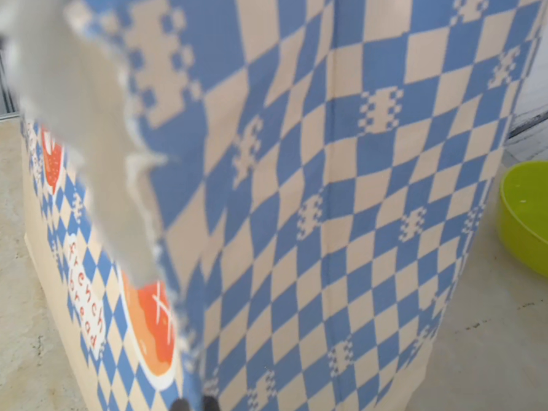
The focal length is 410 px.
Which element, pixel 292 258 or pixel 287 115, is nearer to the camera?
pixel 287 115

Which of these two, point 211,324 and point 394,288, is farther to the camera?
point 394,288

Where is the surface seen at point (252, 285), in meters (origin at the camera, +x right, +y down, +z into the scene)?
(-0.006, 0.018, 0.102)

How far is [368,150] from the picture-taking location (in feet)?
0.39

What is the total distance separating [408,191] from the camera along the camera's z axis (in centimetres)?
13.7

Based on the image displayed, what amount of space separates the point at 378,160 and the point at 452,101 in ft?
0.08

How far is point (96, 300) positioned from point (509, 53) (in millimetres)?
142

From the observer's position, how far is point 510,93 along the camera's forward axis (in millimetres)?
135

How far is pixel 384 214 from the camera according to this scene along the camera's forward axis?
0.14 m

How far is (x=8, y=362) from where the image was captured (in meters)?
0.30

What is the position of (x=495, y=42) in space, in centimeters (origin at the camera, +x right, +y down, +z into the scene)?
(5.6, -4.0, 11.7)

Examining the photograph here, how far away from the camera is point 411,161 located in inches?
5.09

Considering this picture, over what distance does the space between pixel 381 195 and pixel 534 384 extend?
0.28m

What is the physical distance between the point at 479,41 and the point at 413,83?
0.02m

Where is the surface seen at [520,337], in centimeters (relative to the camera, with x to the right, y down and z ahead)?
(17.8, 9.0, 35.8)

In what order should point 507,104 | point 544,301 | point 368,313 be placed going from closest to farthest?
point 507,104
point 368,313
point 544,301

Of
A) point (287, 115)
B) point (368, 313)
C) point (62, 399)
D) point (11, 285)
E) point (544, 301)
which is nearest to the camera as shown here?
point (287, 115)

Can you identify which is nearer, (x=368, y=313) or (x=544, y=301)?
(x=368, y=313)

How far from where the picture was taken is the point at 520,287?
0.39 meters

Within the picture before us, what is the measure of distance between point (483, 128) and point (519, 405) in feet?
0.84

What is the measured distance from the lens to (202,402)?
0.09 m

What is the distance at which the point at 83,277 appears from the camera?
14.2cm
